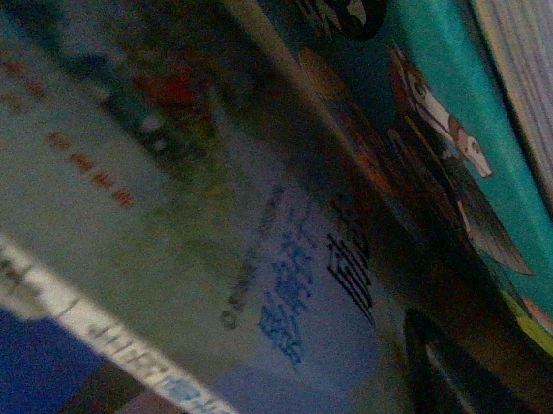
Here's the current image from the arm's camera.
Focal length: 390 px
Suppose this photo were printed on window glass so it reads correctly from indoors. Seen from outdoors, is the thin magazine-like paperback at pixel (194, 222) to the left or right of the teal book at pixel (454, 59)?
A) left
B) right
B
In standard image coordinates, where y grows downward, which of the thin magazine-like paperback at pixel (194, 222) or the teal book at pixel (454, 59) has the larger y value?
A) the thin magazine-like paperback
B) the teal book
A
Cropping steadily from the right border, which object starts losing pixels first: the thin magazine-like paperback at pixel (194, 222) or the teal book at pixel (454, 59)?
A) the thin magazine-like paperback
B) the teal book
B
